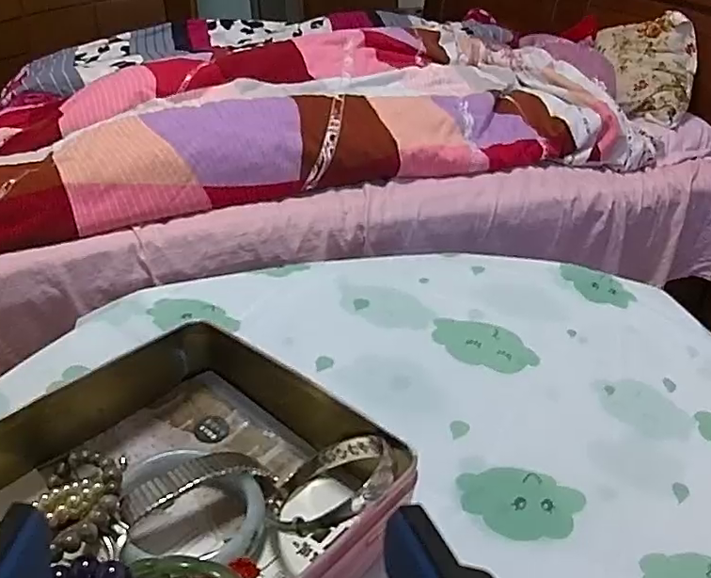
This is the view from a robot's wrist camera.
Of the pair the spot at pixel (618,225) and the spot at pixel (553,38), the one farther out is the spot at pixel (553,38).
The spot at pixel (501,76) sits 1.39 meters from the camera.
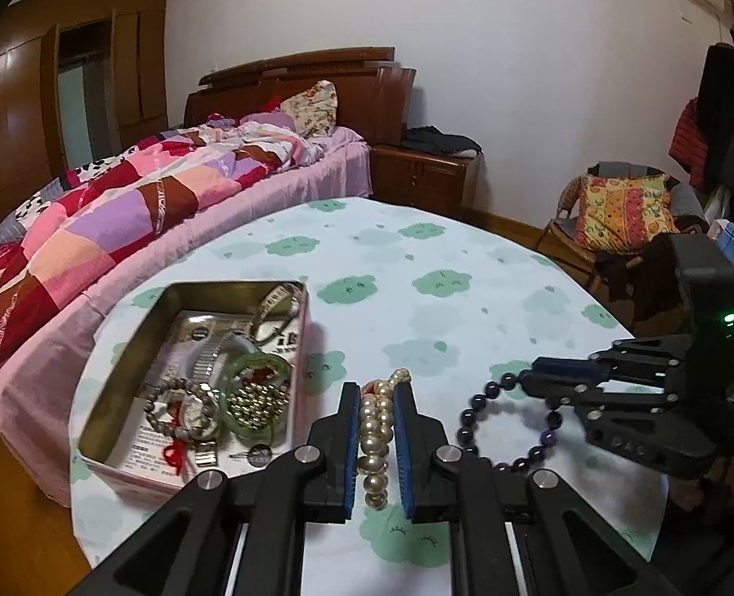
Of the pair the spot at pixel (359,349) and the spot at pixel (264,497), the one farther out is the spot at pixel (359,349).
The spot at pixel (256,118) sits 1.47 meters from the camera.
